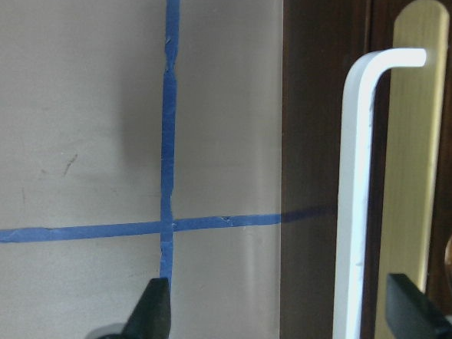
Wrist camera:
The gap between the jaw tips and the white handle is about 10.0 cm.
